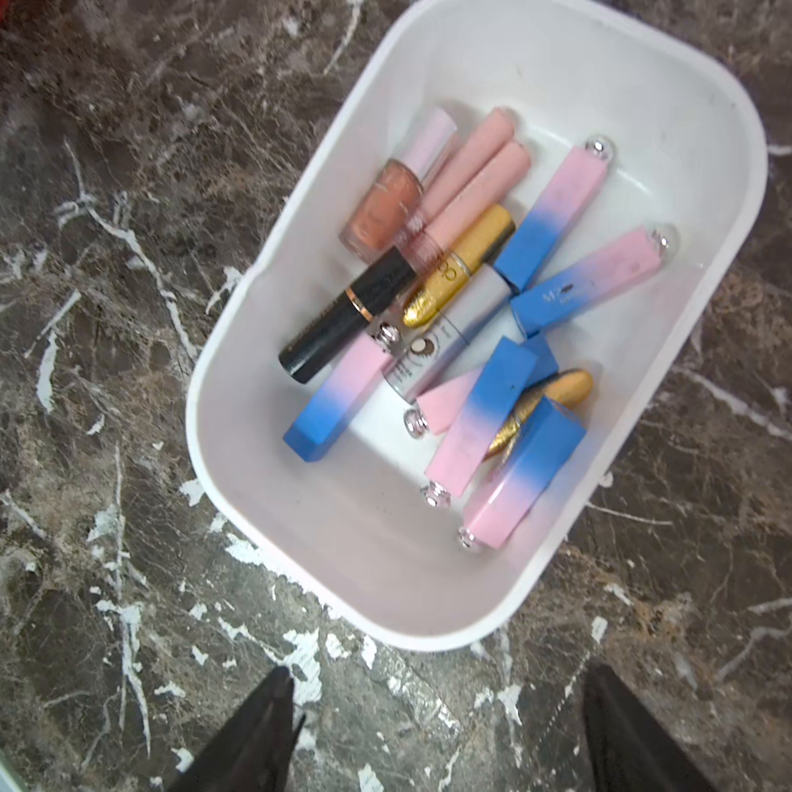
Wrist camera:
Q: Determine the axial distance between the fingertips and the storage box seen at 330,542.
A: Roughly 9.4 centimeters.
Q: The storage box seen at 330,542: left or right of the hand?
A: Left.
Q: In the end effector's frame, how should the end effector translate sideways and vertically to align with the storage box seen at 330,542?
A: Left: 5.0 centimeters, down: 6.1 centimeters.
